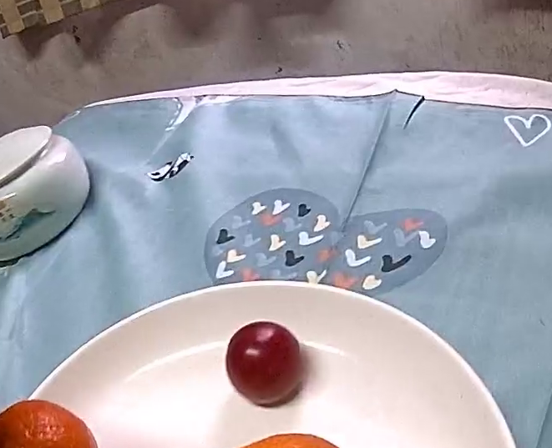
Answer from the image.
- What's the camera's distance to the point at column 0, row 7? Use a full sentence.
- The camera is separated from the point at column 0, row 7 by 1063mm.
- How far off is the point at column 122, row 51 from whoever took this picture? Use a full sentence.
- Along the camera's viewing axis, the point at column 122, row 51 is 1157mm out.
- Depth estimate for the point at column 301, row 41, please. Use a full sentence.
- Measured from the camera, the point at column 301, row 41 is 1016mm away.
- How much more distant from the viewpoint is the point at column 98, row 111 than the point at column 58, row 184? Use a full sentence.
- The point at column 98, row 111 sits deeper in the scene than the point at column 58, row 184, by 238mm.
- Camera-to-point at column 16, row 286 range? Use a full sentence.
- The depth of the point at column 16, row 286 is 384mm.
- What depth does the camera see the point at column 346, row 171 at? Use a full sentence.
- In camera coordinates, the point at column 346, row 171 has a depth of 403mm.
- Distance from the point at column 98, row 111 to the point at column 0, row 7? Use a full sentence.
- From the point at column 0, row 7 to the point at column 98, row 111 it is 717mm.
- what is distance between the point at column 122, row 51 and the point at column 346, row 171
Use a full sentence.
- The distance of the point at column 122, row 51 from the point at column 346, row 171 is about 945mm.
